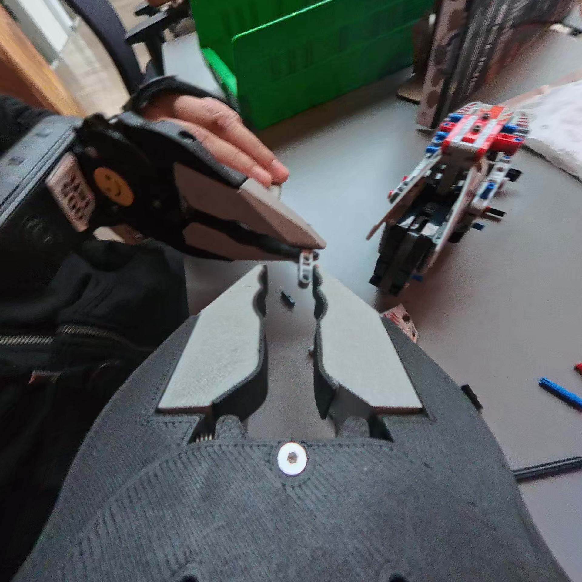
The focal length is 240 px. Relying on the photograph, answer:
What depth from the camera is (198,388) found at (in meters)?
0.068

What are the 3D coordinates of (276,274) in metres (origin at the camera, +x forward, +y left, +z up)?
(0.236, 0.014, 0.016)

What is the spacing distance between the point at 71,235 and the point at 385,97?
400 millimetres

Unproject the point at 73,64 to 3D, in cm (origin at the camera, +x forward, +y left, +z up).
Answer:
(283.7, 252.7, 263.6)

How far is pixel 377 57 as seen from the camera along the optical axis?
0.335 m

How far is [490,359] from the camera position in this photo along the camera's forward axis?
6.86 inches

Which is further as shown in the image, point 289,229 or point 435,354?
point 435,354

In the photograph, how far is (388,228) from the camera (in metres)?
0.168

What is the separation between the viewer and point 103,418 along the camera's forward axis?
2.37 inches

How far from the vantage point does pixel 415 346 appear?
0.268ft

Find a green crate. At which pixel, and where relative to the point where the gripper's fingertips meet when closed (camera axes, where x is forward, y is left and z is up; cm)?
(315, 56), offset (15.1, -3.0, 27.7)

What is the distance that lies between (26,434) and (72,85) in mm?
3833

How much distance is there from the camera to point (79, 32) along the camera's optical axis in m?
3.366

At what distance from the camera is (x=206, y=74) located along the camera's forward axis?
45.8cm

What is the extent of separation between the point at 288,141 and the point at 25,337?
33.9 cm

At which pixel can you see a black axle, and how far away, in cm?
(548, 469), 14.1 cm

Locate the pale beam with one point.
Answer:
[306,267]

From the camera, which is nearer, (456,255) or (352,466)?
(352,466)

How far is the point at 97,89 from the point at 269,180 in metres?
3.450

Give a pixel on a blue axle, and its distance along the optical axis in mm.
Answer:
[560, 393], 159 mm

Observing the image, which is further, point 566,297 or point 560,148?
point 560,148

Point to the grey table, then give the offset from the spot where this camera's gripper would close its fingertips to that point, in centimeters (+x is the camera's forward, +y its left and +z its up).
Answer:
(472, 330), offset (3.2, -13.8, -4.4)

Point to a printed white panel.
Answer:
(400, 321)
